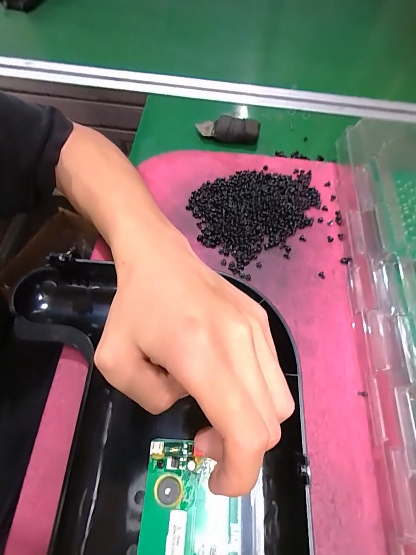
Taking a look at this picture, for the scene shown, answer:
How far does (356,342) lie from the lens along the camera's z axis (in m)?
0.25

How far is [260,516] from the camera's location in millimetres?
193

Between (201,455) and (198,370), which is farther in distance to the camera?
(201,455)

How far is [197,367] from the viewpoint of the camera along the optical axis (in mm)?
128

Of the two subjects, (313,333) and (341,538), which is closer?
(341,538)

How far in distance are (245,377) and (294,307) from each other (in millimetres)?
146

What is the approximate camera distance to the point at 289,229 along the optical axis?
0.965ft

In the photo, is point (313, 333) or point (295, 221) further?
point (295, 221)

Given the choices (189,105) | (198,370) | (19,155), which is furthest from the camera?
(189,105)

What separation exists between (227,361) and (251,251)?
0.17 metres

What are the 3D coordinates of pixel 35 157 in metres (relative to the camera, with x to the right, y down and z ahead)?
(-0.147, -0.101, 0.256)

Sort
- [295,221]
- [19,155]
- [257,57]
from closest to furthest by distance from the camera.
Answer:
[19,155] → [295,221] → [257,57]

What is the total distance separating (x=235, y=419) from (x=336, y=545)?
0.16 meters

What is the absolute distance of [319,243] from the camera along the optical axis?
0.962ft

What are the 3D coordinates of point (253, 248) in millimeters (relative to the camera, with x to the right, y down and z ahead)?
(43, -27, 282)

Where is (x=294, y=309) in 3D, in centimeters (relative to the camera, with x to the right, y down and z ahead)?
(7.5, 2.8, 26.1)

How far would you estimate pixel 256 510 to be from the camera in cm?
19.5

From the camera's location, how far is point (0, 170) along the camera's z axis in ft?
0.81

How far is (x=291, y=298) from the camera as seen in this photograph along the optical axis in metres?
0.27

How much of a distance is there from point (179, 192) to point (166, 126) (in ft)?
0.39

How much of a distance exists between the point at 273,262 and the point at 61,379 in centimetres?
20.1

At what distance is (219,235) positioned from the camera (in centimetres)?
28.2

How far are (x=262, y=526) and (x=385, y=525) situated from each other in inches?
3.26
